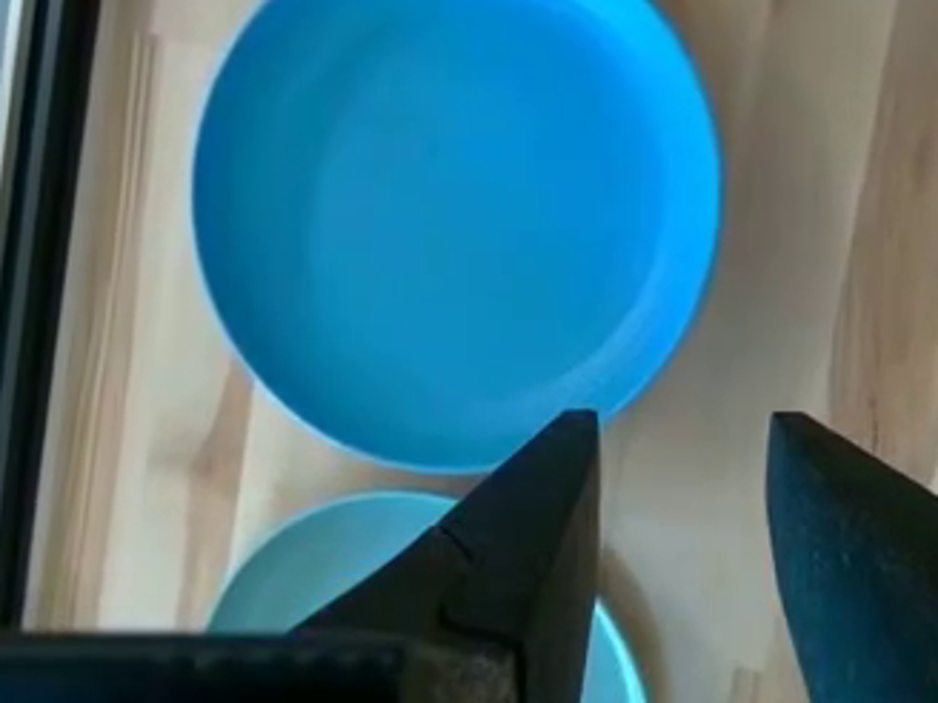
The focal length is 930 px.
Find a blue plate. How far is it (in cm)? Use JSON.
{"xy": [453, 187], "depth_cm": 35.6}
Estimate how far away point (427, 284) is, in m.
0.359
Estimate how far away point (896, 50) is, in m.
0.327
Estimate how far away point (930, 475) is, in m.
0.331
